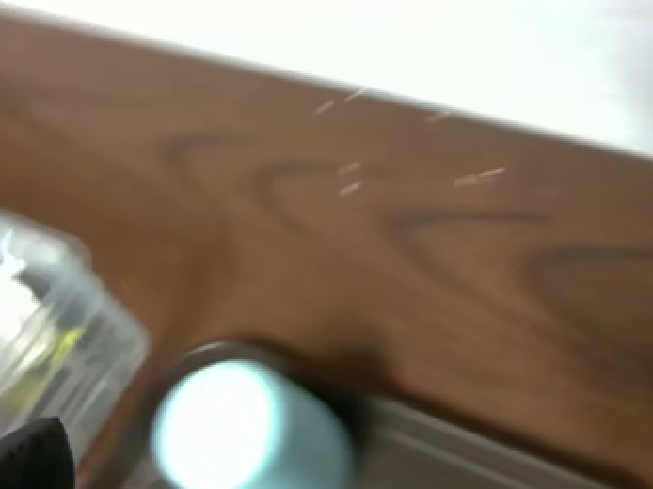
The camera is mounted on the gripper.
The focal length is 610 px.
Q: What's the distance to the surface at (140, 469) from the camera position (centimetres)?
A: ~35.1 cm
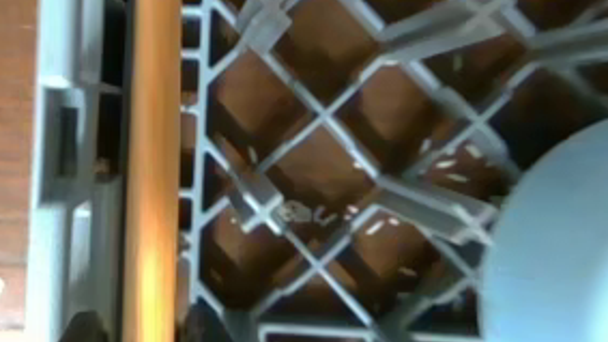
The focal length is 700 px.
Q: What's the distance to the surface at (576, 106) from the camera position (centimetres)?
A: ~27.6 cm
